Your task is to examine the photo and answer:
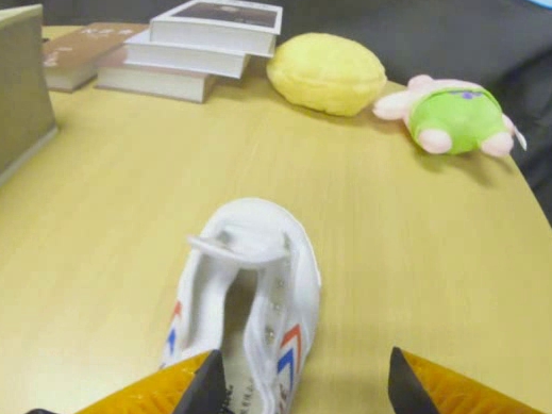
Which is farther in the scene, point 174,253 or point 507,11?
point 507,11

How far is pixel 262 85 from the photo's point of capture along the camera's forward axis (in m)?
0.53

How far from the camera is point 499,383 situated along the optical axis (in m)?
0.20

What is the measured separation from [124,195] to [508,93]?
849mm

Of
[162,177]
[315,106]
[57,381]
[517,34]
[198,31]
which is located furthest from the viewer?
[517,34]

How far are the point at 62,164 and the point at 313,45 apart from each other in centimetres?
35.7

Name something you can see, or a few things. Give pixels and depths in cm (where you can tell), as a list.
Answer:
- green plush toy [454, 116]: 38.6 cm
- wooden table [438, 254]: 30.9 cm
- yellow plush [327, 73]: 42.0 cm
- white shoe [252, 329]

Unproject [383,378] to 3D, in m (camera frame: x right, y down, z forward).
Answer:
(0.071, 0.135, 0.204)

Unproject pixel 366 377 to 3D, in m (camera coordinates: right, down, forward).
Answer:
(0.058, 0.132, 0.204)

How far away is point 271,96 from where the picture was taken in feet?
1.66

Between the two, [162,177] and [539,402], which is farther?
[162,177]

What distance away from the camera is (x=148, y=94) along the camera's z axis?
0.43 meters

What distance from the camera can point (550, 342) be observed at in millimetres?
240

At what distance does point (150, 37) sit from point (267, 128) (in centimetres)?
22.2

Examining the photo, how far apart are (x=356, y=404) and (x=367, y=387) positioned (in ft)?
0.05

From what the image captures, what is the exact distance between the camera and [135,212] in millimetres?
289

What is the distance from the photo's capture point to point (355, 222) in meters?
0.32

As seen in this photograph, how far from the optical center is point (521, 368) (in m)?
0.21
